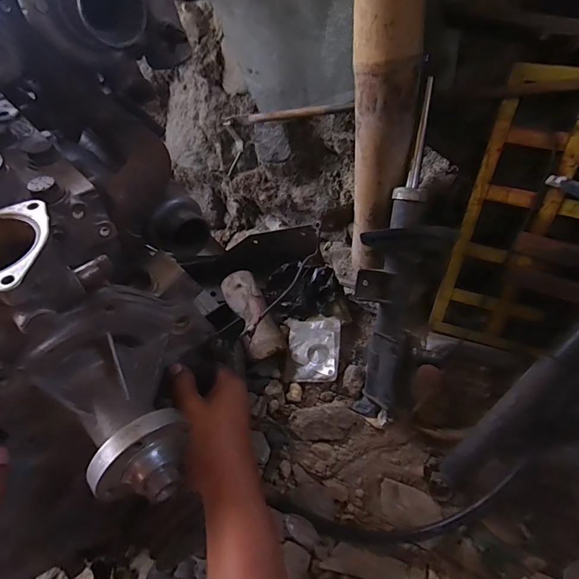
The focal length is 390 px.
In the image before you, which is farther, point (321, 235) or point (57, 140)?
point (321, 235)

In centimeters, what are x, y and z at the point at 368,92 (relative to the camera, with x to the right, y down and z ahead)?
(11.7, -29.3, 58.0)

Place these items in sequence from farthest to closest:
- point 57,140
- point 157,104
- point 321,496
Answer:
point 157,104
point 321,496
point 57,140

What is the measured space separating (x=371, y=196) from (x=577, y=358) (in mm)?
396

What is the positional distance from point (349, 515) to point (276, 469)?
0.456 feet

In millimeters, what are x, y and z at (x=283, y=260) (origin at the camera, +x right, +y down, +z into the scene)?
(-14, -66, 894)

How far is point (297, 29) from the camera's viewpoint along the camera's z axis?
677mm

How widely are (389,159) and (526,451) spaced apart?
18.93 inches

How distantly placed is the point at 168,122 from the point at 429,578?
1.073 metres

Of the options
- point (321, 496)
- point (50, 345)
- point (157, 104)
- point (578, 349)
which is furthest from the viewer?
point (157, 104)

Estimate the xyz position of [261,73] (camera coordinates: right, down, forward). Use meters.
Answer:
(-0.053, -0.417, 0.753)

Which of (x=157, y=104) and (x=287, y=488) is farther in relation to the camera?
(x=157, y=104)

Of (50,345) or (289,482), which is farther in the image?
(289,482)

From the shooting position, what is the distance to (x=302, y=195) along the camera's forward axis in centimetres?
91.2

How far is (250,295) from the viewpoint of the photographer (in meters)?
0.853

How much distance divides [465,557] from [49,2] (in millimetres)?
810

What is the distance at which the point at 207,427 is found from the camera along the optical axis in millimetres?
315

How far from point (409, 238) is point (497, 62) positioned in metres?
0.296

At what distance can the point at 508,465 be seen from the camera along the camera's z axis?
561mm

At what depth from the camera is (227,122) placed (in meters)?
0.814

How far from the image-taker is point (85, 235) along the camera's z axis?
306 mm

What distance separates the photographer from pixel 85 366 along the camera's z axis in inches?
11.43

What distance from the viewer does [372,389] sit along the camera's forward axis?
0.709 meters
